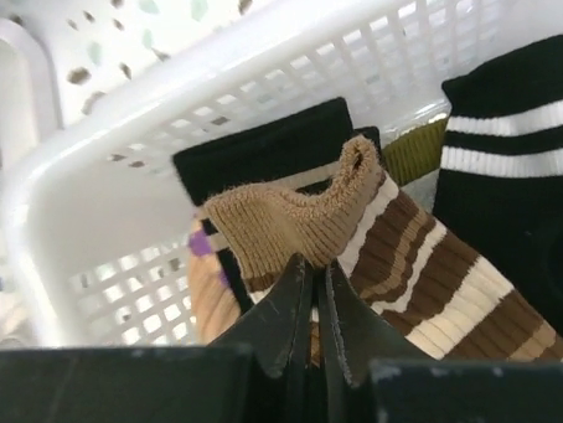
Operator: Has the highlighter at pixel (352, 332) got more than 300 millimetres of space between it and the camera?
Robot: not found
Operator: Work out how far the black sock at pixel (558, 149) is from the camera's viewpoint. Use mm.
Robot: 179
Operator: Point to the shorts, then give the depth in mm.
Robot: no shorts in this image
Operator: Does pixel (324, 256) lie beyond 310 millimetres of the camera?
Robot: no
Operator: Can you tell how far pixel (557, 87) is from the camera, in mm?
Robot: 177
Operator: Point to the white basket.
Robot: (161, 149)
